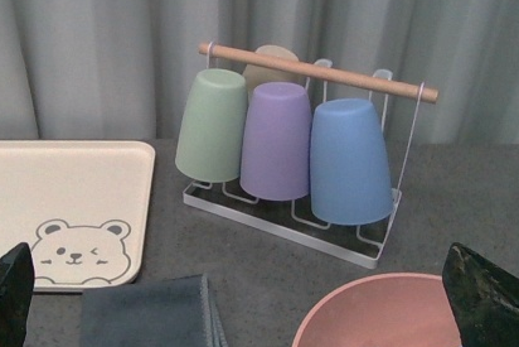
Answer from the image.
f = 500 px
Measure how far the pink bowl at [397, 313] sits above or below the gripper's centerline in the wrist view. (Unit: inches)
down 9.1

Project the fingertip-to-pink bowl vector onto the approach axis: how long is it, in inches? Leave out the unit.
7.4

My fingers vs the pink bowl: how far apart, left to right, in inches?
right 5.9

